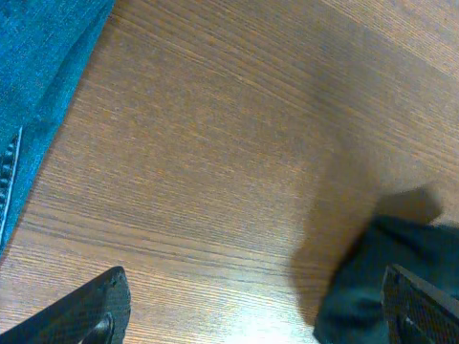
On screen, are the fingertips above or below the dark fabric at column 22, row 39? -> below
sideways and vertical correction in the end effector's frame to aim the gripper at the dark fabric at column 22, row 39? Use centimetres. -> 14.4 to the left and 6.3 up
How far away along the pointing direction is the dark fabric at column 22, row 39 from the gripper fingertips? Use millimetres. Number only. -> 135
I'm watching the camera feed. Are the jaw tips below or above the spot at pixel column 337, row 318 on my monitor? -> above
